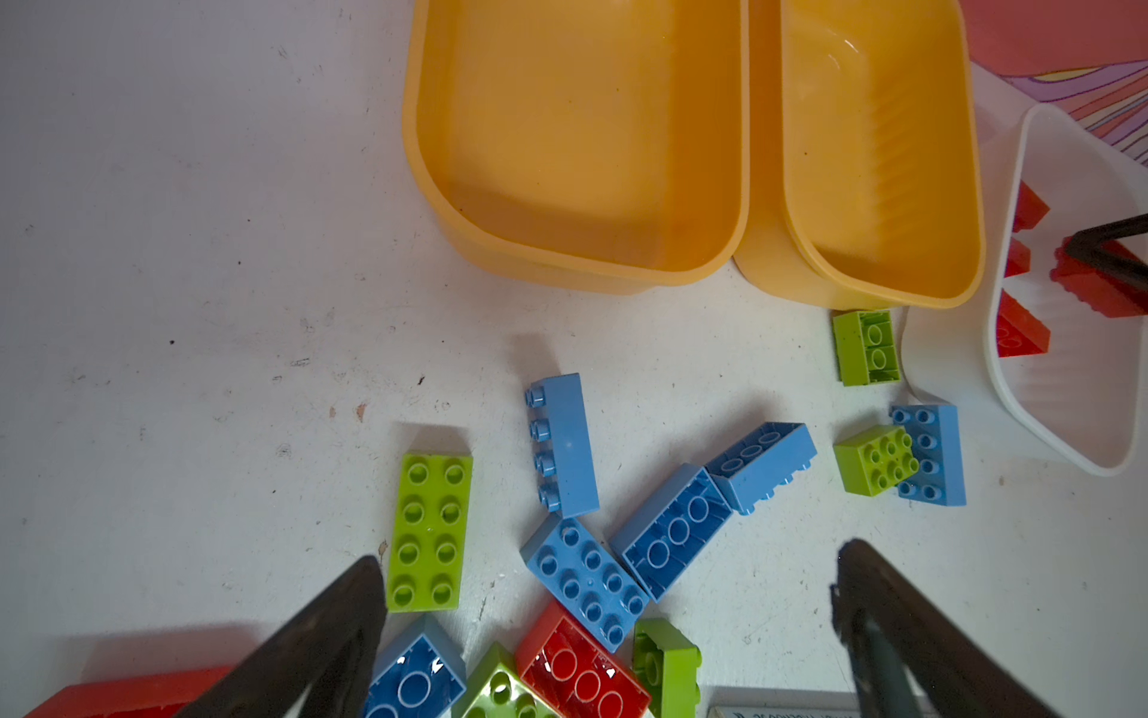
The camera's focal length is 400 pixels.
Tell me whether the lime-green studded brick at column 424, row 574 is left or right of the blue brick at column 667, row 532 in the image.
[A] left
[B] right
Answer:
[A]
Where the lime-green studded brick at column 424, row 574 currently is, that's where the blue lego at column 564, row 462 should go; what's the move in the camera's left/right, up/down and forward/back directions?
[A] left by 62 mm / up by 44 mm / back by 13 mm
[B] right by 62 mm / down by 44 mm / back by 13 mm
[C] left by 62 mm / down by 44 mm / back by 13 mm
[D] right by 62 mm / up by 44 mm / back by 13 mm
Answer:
[C]
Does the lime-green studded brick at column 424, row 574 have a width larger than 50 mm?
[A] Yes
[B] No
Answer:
[B]
